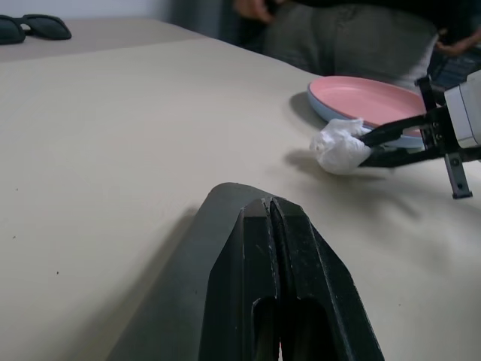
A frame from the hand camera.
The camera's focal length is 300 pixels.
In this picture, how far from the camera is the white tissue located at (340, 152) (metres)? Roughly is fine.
approximately 0.26 metres
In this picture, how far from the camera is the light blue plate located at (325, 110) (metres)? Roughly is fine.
approximately 0.37 metres
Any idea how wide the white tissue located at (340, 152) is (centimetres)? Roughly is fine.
approximately 5 centimetres
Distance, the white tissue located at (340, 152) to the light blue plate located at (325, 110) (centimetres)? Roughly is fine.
approximately 13 centimetres
